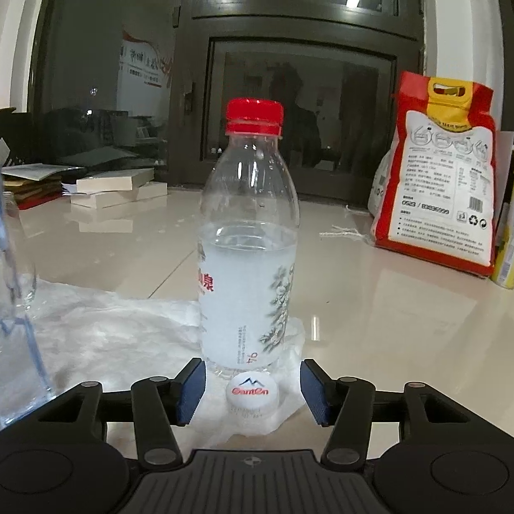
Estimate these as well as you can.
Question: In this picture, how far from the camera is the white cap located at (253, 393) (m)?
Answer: About 0.176m.

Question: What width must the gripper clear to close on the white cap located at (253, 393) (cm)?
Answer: About 3.1cm.

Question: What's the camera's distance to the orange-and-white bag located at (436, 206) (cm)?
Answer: About 43.4cm.

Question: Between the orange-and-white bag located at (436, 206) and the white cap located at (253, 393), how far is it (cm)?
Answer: About 44.3cm.

